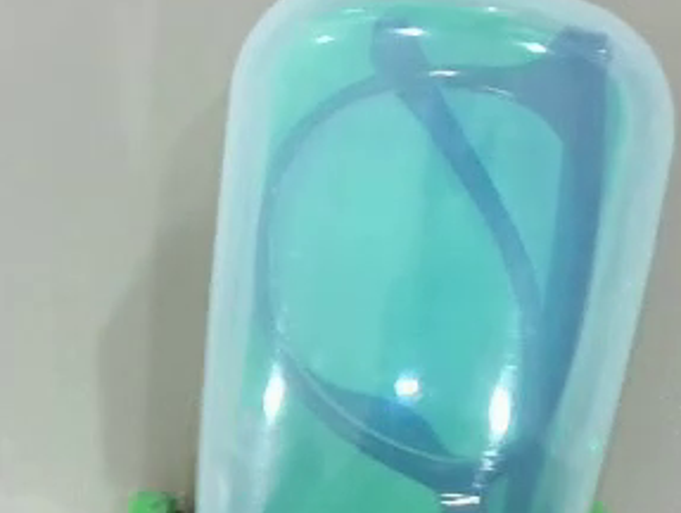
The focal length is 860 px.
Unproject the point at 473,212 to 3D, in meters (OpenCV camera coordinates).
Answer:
(0.017, -0.006, 0.112)

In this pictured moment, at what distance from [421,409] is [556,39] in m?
0.053

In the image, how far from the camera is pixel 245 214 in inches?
4.64

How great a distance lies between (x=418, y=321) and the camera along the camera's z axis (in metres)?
0.114

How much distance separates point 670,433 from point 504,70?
0.257 feet

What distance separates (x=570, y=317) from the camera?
4.53 inches

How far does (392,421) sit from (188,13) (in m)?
0.071

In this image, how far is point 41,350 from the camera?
0.150m

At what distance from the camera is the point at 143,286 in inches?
5.72

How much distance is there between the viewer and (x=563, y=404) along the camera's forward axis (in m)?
0.117

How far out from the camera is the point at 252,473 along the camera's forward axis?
0.401 feet

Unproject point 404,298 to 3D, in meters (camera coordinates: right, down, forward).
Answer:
(0.009, 0.006, 0.114)

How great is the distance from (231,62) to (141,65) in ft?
0.049

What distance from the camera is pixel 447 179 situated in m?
0.112

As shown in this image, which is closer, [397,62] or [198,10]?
[397,62]

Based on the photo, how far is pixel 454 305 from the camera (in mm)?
114

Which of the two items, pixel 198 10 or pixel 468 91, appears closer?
pixel 468 91

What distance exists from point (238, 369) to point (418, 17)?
0.179 feet

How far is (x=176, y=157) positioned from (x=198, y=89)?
0.012 metres

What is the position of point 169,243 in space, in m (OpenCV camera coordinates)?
(-0.029, -0.002, 0.143)
